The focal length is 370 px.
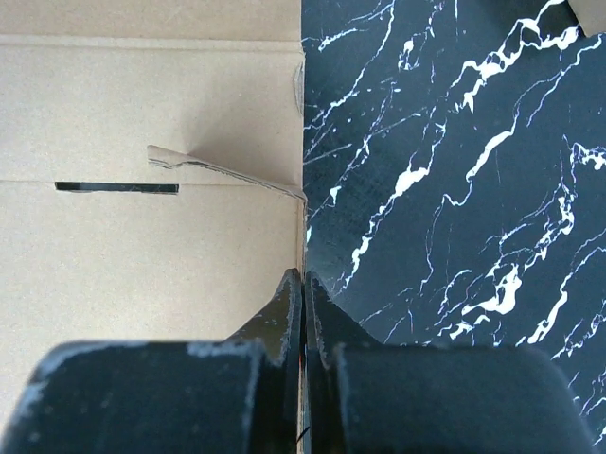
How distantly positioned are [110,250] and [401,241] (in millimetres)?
176

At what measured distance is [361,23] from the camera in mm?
224

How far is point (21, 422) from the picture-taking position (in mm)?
30

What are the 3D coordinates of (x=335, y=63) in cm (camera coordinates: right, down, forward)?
(1.7, -10.1, 22.3)

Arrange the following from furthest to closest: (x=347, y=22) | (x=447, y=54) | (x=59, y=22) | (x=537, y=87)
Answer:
(x=537, y=87) → (x=447, y=54) → (x=347, y=22) → (x=59, y=22)

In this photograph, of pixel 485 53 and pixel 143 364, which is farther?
pixel 485 53

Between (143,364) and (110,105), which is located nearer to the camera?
(143,364)

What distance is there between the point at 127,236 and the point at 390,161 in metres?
0.16

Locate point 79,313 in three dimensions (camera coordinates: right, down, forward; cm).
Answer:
(-10.8, 3.9, 17.4)

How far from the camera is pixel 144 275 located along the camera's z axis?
6.80 inches

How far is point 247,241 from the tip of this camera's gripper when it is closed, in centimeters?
3.9

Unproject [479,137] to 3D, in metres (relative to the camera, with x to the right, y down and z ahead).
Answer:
(0.121, -0.066, 0.259)

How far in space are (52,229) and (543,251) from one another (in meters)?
0.33

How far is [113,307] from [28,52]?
0.12 m

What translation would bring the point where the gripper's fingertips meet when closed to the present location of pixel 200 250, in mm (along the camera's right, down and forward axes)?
(-48, -10, 24)

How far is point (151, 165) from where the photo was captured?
0.551 feet

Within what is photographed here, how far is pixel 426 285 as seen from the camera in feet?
0.87

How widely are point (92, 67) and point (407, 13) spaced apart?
0.18m

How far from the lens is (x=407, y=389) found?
3.1 cm

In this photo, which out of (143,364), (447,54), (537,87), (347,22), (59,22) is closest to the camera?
(143,364)

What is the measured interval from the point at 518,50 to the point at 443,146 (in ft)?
0.29

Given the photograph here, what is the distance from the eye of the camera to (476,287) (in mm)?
277

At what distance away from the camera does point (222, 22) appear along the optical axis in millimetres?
164

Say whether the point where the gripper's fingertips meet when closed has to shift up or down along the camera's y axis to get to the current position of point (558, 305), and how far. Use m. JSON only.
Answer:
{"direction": "down", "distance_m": 0.042}

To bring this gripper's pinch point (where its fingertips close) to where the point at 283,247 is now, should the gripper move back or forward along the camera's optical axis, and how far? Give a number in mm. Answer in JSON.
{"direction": "forward", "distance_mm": 26}

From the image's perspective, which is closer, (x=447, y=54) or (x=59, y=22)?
(x=59, y=22)

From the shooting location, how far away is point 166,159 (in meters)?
0.17
